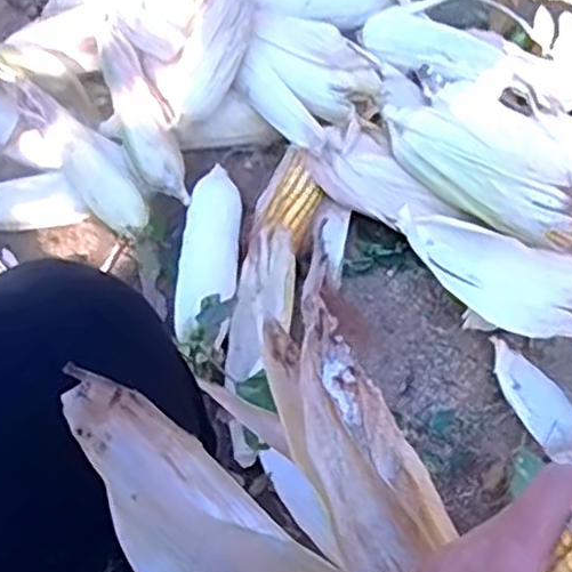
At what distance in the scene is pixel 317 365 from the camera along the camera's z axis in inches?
12.25

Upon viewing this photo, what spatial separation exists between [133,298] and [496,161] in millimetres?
499

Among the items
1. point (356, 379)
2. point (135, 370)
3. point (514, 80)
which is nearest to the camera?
point (356, 379)

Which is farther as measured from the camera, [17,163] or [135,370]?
[17,163]

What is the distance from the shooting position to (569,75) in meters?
0.843

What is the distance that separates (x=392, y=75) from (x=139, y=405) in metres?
0.596

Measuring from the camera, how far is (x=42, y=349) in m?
0.327

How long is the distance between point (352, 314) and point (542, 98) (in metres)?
0.292

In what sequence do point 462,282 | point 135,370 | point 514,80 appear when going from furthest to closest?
point 514,80, point 462,282, point 135,370

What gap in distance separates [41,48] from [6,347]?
0.630 metres

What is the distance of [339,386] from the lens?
317mm

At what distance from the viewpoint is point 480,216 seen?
0.766 metres

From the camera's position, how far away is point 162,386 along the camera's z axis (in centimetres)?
36.5

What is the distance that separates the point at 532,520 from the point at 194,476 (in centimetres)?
13.1

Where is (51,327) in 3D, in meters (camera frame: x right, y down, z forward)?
(-0.101, 0.019, 0.330)

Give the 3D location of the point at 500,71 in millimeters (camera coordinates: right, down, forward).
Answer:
(217, -211, 810)

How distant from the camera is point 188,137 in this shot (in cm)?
81.9

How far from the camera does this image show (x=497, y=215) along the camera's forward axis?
0.757 meters

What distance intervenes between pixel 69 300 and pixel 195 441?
0.086 meters

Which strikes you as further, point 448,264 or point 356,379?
point 448,264

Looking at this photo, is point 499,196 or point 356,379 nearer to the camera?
point 356,379

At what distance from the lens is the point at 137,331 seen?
34.9 cm

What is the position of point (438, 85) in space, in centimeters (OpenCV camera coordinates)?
(15.5, -19.7, 80.8)
